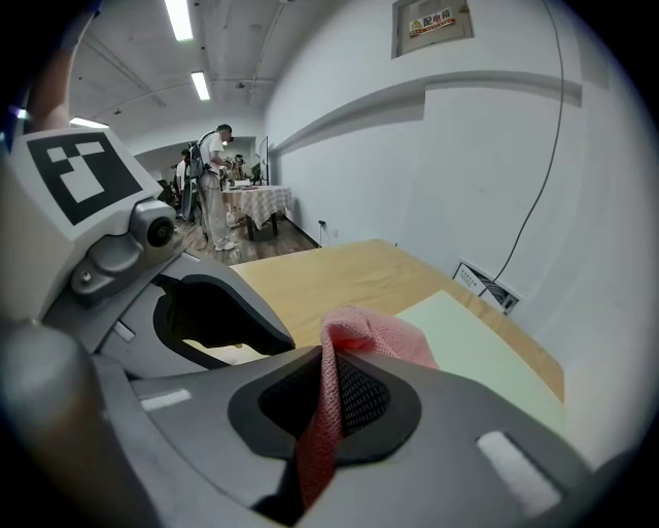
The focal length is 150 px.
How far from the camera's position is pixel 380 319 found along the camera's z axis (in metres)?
0.12

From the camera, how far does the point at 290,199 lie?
2086 millimetres

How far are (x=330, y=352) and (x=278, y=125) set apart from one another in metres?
3.28

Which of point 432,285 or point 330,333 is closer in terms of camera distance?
point 330,333

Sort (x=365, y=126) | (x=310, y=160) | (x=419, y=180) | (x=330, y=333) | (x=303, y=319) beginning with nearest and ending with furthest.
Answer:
(x=330, y=333) → (x=303, y=319) → (x=419, y=180) → (x=365, y=126) → (x=310, y=160)

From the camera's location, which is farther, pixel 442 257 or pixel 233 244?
pixel 233 244

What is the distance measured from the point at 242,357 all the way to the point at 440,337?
22.2cm

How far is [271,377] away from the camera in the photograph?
61mm

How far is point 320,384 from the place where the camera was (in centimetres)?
8.9

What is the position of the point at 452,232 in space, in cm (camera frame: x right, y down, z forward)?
(53.4, -15.1, 56.0)

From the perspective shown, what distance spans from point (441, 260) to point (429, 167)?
16.97 inches

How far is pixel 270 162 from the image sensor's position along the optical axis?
10.806 ft

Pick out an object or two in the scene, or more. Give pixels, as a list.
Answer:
- pink mesh cloth [375, 336]

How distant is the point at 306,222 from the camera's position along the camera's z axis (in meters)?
2.20

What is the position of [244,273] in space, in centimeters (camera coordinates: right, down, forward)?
(-17.1, 1.3, 29.4)

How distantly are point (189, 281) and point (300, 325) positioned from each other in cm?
15.2

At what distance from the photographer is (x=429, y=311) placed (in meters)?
0.16

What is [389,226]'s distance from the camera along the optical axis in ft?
3.10
